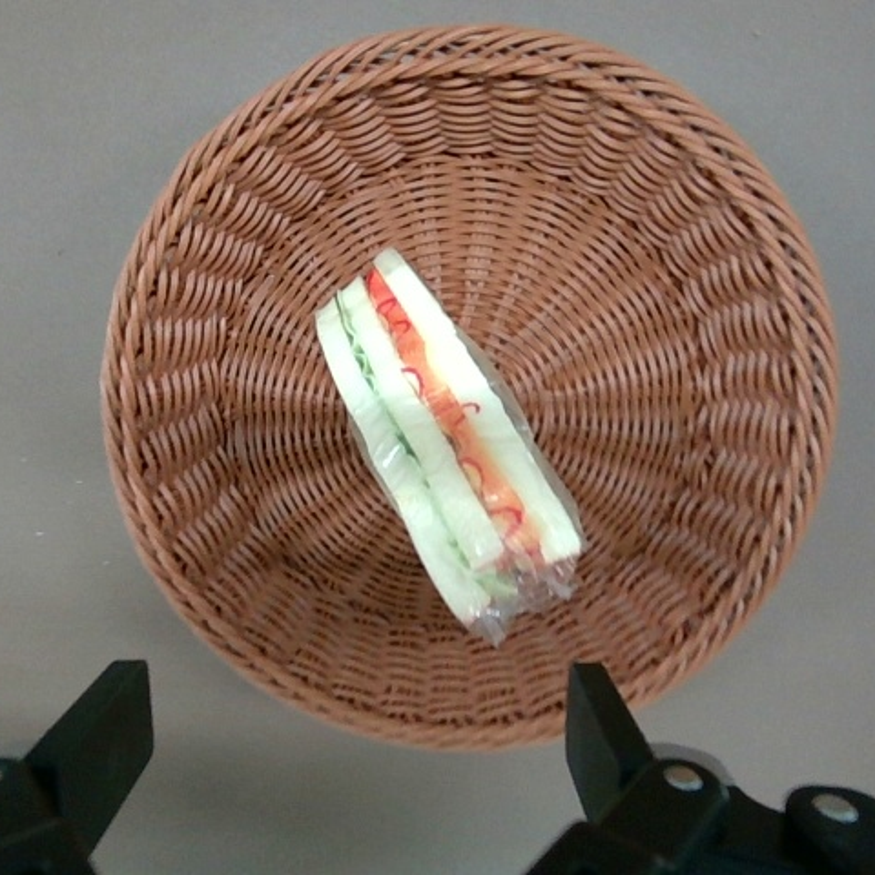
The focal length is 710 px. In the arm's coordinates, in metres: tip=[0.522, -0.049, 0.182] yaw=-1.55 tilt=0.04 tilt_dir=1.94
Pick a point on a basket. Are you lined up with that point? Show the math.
Basket: pixel (587, 219)
Spot straight below the gripper: (404, 486)
Error right in the image ≈ 0.082 m
Error up in the image ≈ 0.121 m
Image right, in the arm's axes = (cos(yaw), sin(yaw)) = (cos(-1.55), sin(-1.55)) = (0.021, -1.000)
Image up, in the arm's axes = (-sin(yaw), cos(yaw)) = (1.000, 0.021)
Move = error right × image right + error up × image up = 0.082 × (0.021, -1.000) + 0.121 × (1.000, 0.021) = (0.123, -0.079) m
New position = tip + move = (0.522, -0.049) + (0.123, -0.079) = (0.645, -0.128) m
Distance to move = √(0.123² + (-0.079)²) = 0.146 m
Lined up (within 0.02 m)? 0.146 ≥ 0.02, so no
